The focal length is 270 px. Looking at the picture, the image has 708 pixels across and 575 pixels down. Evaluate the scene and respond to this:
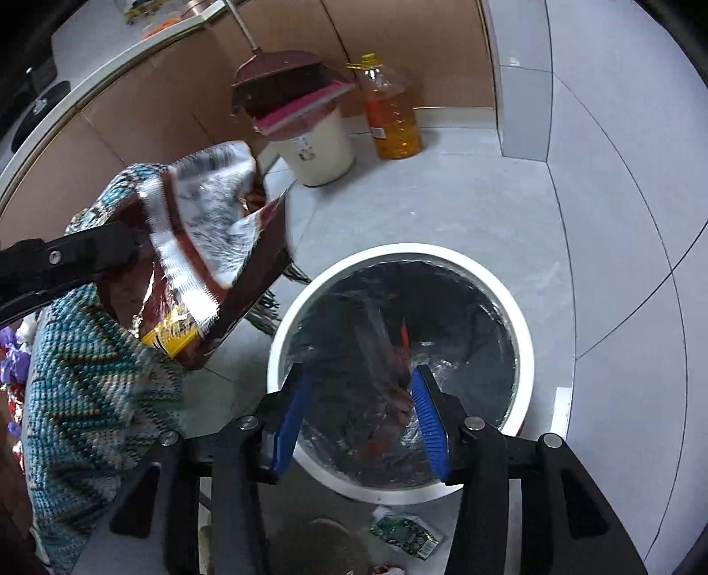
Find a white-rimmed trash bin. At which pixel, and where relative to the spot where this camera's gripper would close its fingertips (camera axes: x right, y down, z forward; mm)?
(526, 335), offset (136, -8, 66)

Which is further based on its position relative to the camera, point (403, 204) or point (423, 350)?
point (403, 204)

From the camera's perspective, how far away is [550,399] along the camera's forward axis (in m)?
0.369

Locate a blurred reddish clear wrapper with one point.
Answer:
[393, 367]

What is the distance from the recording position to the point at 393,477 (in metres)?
0.197

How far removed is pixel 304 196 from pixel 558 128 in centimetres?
78.4

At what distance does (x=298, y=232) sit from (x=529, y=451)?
0.767 m

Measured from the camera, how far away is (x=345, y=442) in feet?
0.834

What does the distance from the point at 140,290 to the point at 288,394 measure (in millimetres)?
155

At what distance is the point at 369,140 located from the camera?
2.876 ft

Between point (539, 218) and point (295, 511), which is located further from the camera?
point (539, 218)

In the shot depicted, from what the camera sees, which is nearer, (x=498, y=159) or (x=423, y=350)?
(x=423, y=350)

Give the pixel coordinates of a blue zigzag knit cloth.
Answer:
(89,398)

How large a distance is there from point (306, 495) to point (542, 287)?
616mm

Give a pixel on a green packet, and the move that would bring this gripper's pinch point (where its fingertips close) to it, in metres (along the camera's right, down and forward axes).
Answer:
[407, 533], offset (0.074, 0.331, 0.182)

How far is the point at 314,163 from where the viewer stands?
73.8cm

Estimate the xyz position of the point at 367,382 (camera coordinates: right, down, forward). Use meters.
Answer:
(0.009, 0.108, 0.356)

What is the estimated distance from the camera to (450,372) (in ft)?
1.224

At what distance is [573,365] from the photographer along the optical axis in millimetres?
377

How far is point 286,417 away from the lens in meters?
0.082

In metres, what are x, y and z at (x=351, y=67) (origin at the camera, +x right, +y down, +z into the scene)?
(-0.025, -0.646, 0.548)
